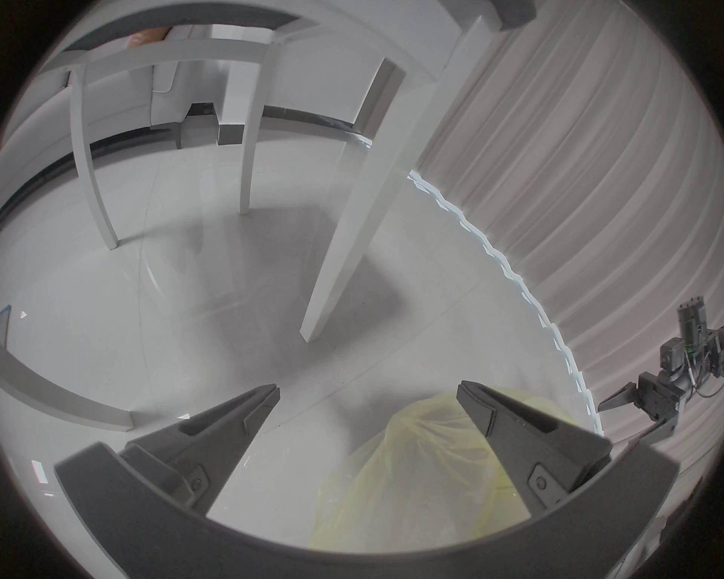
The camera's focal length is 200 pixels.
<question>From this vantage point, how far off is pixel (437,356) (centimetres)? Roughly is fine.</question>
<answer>43 centimetres</answer>
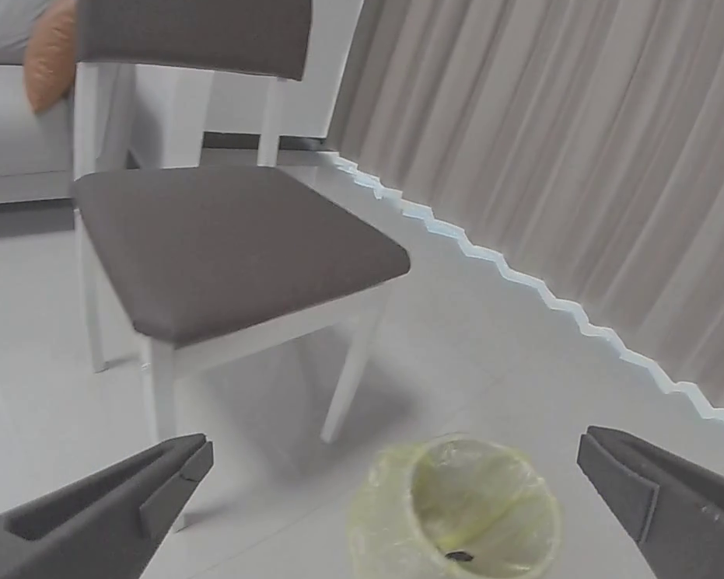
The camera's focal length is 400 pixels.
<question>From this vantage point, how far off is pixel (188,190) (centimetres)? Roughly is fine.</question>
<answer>54 centimetres</answer>
